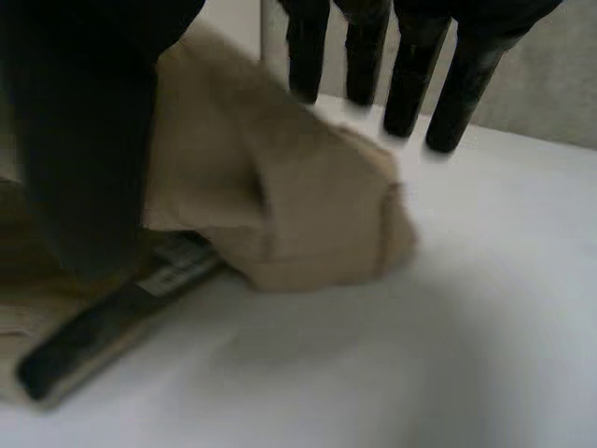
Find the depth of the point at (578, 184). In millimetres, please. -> 386 mm
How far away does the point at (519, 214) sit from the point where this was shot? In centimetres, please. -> 33.5 cm
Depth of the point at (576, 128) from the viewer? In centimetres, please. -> 50.9 cm
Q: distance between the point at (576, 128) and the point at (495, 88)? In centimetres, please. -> 12.5 cm
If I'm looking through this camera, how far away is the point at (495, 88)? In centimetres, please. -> 56.3 cm
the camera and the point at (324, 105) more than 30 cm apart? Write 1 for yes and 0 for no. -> 1
